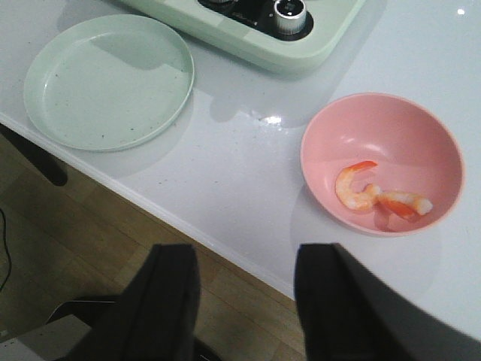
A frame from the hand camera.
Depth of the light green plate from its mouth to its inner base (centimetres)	1.6cm
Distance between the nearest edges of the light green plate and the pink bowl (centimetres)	13.6cm
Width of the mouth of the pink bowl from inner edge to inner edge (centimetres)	12.5cm
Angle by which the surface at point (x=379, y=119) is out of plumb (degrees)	30 deg
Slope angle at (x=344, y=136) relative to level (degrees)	57 deg
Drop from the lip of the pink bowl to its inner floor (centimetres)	5.1cm
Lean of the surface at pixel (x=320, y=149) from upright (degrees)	30 deg
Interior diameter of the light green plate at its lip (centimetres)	17.4cm
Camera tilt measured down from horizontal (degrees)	66 deg
